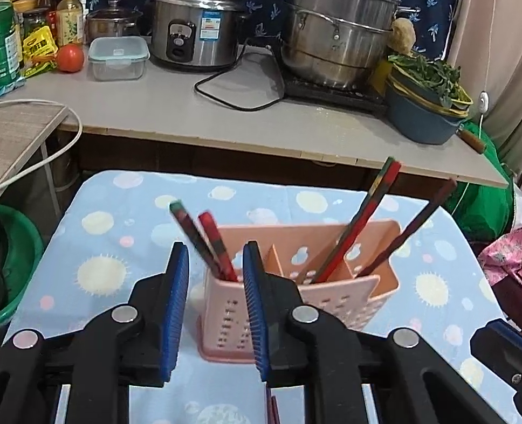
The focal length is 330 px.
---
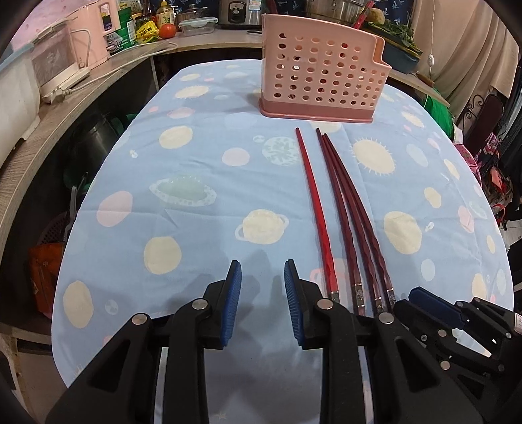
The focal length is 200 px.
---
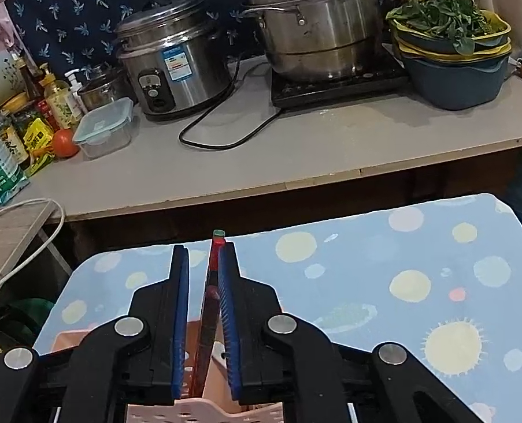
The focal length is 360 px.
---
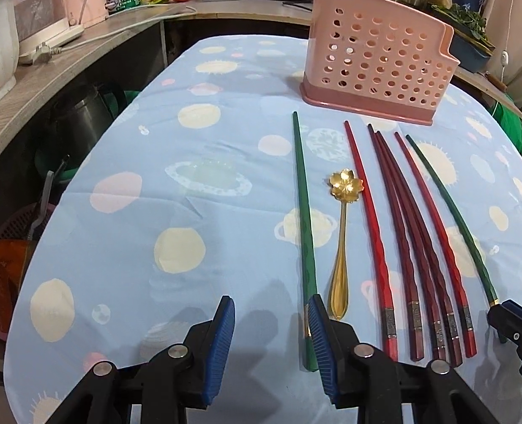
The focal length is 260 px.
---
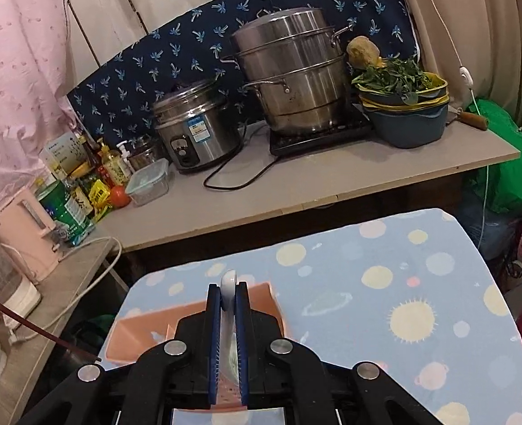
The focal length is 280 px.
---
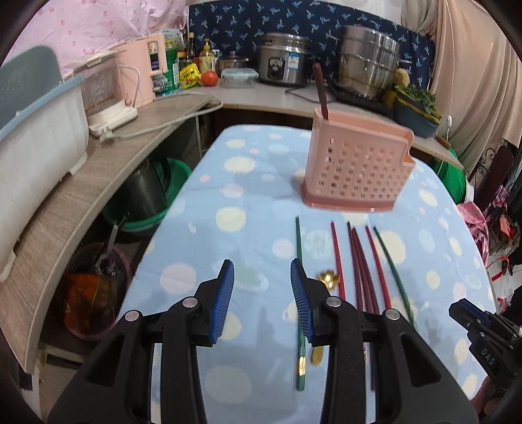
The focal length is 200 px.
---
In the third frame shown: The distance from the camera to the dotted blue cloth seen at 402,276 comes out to 39.0 cm.
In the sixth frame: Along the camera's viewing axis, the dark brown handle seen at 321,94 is 19.2 cm out.
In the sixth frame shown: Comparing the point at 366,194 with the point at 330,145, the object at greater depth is the point at 366,194.
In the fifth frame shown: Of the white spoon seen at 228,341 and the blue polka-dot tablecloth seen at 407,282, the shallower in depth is the white spoon.
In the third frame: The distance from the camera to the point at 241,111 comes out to 75.8 cm.
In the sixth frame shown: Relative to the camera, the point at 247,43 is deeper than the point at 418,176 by 42.1 cm.
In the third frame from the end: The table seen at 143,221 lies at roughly 17.6 cm from the camera.
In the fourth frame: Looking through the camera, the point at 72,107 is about 39.2 cm away.
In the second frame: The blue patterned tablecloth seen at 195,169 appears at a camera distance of 20.4 cm.
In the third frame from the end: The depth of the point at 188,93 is 28.8 cm.
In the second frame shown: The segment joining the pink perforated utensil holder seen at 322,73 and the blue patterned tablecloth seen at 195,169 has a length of 19.5 cm.
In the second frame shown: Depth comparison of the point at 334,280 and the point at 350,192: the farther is the point at 350,192.
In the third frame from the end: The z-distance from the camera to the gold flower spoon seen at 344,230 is 18.0 cm.
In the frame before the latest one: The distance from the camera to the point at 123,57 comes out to 89.5 cm.
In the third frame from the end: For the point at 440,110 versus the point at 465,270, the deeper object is the point at 440,110.
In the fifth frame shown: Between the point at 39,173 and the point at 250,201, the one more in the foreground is the point at 250,201.
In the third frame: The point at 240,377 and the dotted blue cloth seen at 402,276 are 36.4 cm apart.
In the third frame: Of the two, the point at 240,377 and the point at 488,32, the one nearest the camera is the point at 240,377.
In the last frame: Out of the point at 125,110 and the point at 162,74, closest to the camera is the point at 125,110.
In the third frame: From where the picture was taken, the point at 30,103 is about 83.4 cm away.
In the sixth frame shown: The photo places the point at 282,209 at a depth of 31.7 cm.
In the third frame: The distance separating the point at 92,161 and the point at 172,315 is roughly 78.1 cm.
